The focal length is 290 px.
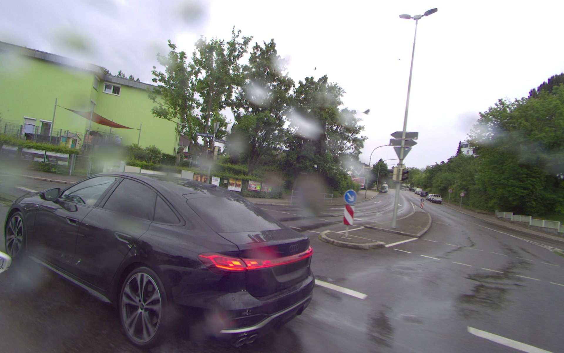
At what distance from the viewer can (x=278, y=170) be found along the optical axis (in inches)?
1430

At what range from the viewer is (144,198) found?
3136 millimetres

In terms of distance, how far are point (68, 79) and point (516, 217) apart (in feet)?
169

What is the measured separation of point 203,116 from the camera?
2849 cm

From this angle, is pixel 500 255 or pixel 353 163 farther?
pixel 353 163

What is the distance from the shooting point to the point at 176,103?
2217 cm

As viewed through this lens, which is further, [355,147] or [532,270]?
[355,147]

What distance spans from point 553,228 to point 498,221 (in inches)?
314

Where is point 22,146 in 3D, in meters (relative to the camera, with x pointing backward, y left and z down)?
(-18.10, 16.30, -2.29)

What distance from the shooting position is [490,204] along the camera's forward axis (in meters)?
37.7

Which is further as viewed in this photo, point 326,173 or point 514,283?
point 326,173

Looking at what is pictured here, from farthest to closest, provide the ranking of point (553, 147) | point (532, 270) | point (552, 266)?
point (553, 147) > point (552, 266) > point (532, 270)

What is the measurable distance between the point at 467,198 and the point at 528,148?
2009 cm

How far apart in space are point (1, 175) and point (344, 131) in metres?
36.0

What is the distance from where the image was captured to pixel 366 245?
8.42 metres

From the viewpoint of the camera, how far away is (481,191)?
46494 millimetres

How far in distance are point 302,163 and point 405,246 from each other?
2235 cm

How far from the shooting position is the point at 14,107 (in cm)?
3038

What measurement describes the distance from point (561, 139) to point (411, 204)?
2142 cm

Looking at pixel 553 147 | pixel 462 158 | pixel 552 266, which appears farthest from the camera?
pixel 462 158

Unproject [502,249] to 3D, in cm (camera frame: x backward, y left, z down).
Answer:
(-1294, -979, 277)

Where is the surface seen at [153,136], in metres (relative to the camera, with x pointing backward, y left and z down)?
(-37.24, 16.64, -5.96)

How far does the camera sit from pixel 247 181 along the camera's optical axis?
22772 mm
